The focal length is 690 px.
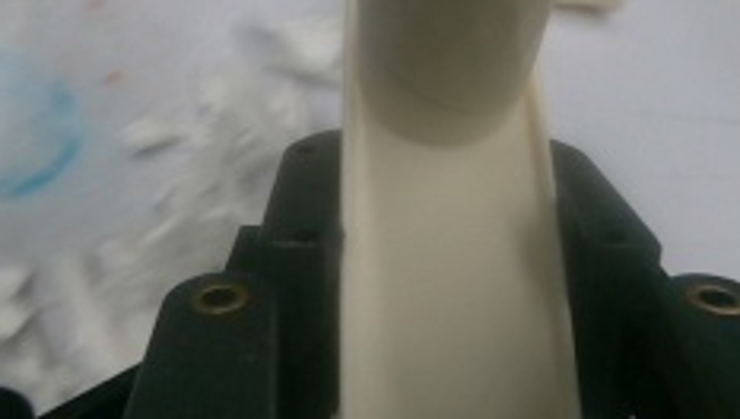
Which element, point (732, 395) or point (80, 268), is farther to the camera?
point (80, 268)

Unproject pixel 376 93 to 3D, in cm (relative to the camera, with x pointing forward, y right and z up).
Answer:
(9.9, 0.1, 1.7)

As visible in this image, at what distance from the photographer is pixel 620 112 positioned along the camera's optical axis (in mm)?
278

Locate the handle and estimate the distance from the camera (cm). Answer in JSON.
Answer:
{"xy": [449, 268], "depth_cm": 8.5}

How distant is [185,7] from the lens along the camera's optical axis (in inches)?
8.79

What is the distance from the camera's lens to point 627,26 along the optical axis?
0.310 metres

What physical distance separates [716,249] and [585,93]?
0.252 ft

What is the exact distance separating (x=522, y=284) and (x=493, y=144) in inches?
0.85

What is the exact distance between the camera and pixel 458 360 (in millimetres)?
79

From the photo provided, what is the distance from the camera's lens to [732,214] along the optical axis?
0.890 ft

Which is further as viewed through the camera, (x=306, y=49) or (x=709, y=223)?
(x=709, y=223)

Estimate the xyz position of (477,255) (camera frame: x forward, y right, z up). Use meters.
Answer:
(0.086, 0.013, -0.006)

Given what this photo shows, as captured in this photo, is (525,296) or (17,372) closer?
(525,296)

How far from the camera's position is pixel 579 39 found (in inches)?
11.50

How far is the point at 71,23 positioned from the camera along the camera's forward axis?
0.673 feet

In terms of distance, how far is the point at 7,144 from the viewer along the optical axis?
180mm

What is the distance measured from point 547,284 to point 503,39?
0.102 feet
